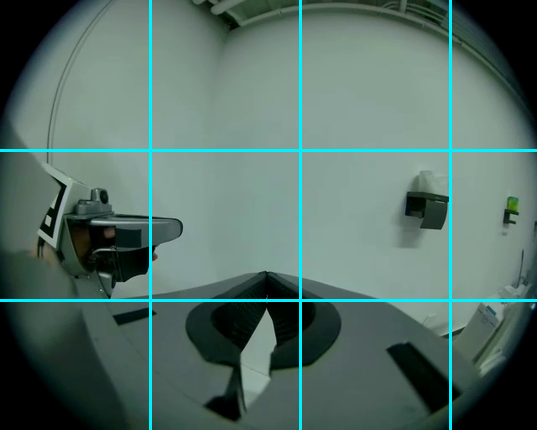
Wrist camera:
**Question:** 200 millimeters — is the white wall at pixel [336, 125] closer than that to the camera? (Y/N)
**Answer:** N

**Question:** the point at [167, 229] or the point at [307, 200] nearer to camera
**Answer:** the point at [167, 229]

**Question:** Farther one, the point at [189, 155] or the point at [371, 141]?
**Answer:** the point at [189, 155]

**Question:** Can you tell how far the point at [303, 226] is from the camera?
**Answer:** ~556 millimeters

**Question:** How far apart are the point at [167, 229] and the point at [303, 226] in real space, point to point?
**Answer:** ~519 millimeters

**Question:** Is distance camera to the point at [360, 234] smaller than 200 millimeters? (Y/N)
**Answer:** N

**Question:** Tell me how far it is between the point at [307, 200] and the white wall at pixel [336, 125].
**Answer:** ~355 millimeters

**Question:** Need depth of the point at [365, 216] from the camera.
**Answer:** ~455 millimeters

